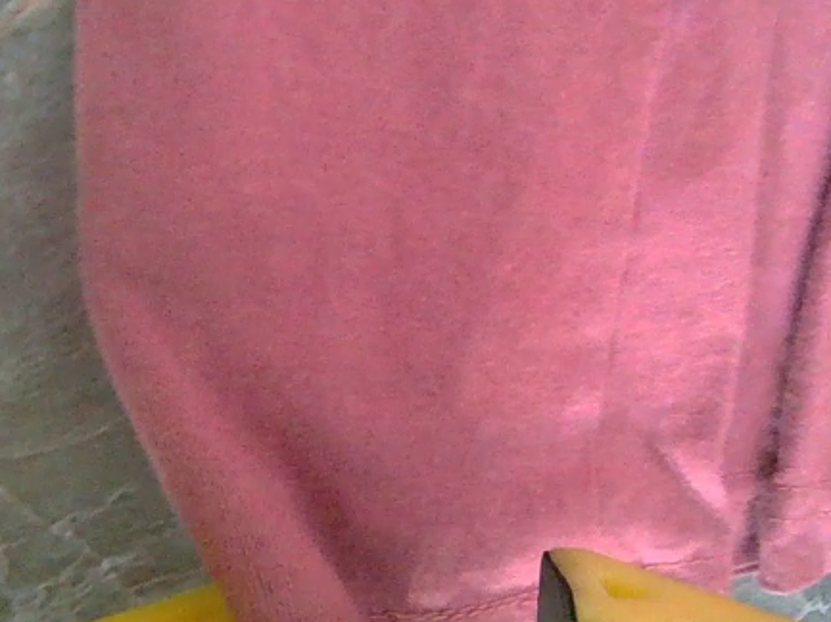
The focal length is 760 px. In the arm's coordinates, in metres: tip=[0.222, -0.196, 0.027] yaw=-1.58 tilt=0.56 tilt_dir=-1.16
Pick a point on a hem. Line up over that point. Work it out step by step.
Hem: at (448, 617)
Spot straight below the gripper: (375, 555)
Offset right in the image: about 0.011 m
Offset up in the image: about -0.013 m
Image right, in the arm's axes = (cos(yaw), sin(yaw)) = (cos(-1.58), sin(-1.58)) = (-0.009, -1.000)
Image up, in the arm's axes = (-sin(yaw), cos(yaw)) = (1.000, -0.009)
Move = offset right * image right + offset up * image up = 0.011 * (-0.009, -1.000) + (-0.013) * (1.000, -0.009) = (-0.013, -0.011) m
Target = tip + move = (0.222, -0.196) + (-0.013, -0.011) = (0.209, -0.207) m
Distance to move = sqrt((-0.013)^2 + (-0.011)^2) = 0.017 m
Lined up already (within 0.02 m)? 0.017 < 0.02, so yes
